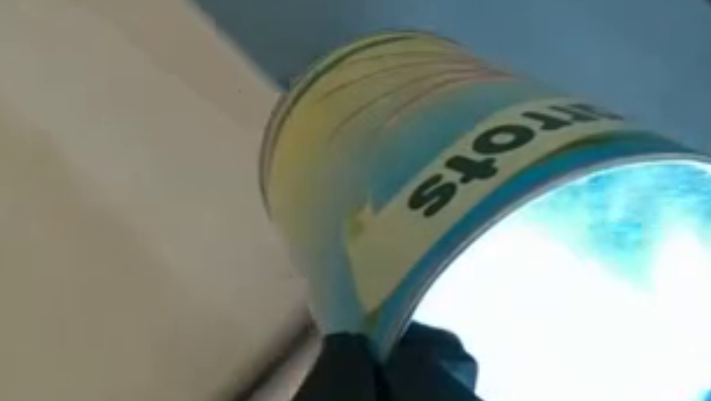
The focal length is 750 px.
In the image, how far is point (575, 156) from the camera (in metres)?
0.103

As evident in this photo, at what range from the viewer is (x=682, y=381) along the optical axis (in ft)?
0.468

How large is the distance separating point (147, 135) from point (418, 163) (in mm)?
221

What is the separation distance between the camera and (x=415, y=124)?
0.420 feet

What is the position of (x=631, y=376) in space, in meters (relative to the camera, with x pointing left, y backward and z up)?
(-0.050, -0.140, -0.032)

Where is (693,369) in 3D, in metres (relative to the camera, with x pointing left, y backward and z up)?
(-0.062, -0.142, -0.031)

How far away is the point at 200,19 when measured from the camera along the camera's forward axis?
33.3cm

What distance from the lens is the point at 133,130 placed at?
1.029 ft

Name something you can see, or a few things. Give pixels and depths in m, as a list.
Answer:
- yellow-labelled can [522,274]: 0.129 m

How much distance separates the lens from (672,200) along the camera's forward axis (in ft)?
0.424

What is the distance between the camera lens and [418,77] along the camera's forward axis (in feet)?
0.480

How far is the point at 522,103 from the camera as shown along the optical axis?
0.398ft

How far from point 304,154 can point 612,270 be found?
0.204 feet

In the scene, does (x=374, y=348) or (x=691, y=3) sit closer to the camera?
(x=374, y=348)

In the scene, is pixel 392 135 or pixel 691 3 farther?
pixel 691 3

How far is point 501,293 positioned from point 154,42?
0.242m

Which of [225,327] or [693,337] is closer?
[693,337]
